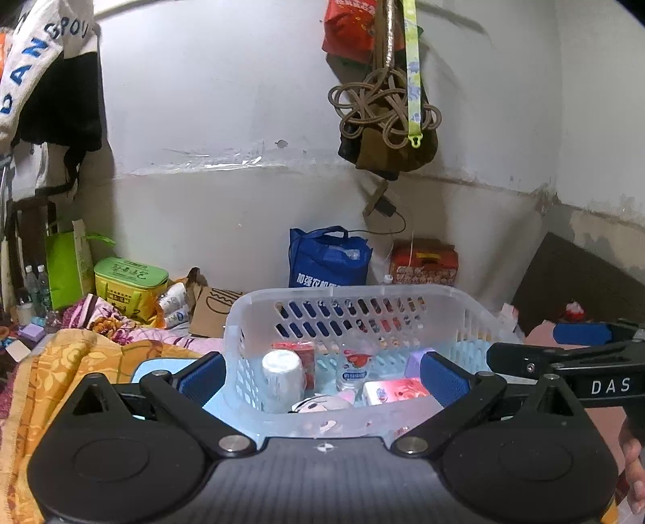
- Looking at this photo, what's the depth of the pink tissue pack at (397, 392) in cm? Just the number.
= 31.7
- What's the distance between the point at (224, 268) and the pink tissue pack at (397, 392) in cm? Just the number.
= 85.8
- In terms of distance from the camera, does the orange blanket at (73, 363) exceed the red carton at (423, 262)? Write 1 for yes and 0 for no.
= 0
- What's the distance to the green box at (129, 285) from the camera position in cm? Just the number.
= 84.6
- Answer this for the image: the blue bag at (327, 258) closer to the camera than the small bottle at (354, 369)? Write 1 for yes and 0 for no.
= 0
- Compared with the white cup at (281, 381), is the point at (221, 116) farther from the camera? Write 1 for yes and 0 for no.
= 1
